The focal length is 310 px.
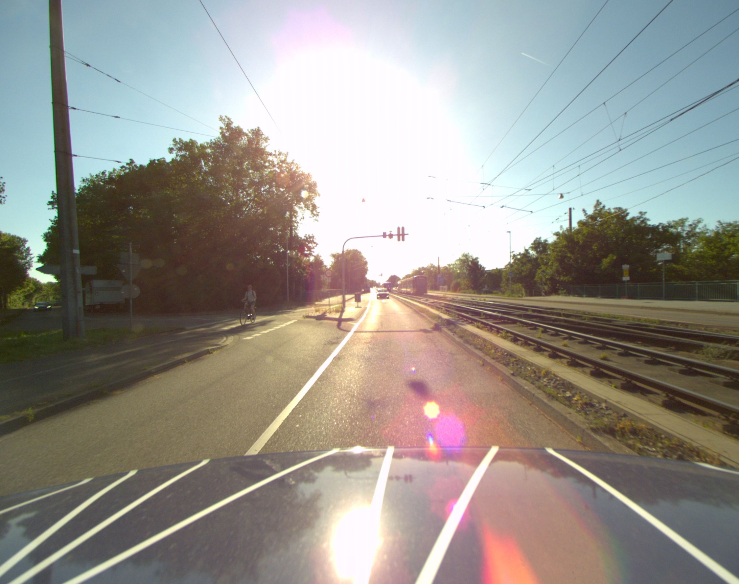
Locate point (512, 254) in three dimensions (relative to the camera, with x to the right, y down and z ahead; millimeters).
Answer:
(30897, -7991, 64090)

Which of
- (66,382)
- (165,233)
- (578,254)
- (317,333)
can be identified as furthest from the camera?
(165,233)

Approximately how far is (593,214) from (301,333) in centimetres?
3809

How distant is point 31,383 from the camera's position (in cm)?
620

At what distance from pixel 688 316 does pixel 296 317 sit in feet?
62.9

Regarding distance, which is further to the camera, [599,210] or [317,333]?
[599,210]

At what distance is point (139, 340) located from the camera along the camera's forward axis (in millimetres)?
11583

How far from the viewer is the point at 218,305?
30608 millimetres

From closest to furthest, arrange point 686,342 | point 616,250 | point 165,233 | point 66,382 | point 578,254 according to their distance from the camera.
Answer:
point 66,382 < point 686,342 < point 616,250 < point 578,254 < point 165,233

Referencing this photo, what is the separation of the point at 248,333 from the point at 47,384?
6.98 meters

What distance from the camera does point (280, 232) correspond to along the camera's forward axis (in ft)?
122

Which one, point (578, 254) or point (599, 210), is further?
point (599, 210)

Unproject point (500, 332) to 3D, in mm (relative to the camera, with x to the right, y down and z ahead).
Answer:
(4082, 1252, 9245)

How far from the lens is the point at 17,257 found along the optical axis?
39168mm

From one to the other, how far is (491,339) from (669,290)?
1132 inches

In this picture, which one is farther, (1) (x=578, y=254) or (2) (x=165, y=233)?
(2) (x=165, y=233)

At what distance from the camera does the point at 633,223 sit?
28581mm

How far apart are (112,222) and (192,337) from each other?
30.0m

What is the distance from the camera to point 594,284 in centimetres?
3280

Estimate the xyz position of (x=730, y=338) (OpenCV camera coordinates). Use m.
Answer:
(9.25, 1.19, 7.20)

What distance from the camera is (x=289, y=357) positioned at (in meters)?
7.94

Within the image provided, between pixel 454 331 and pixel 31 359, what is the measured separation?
1162cm

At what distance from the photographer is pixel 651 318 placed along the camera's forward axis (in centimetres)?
1143
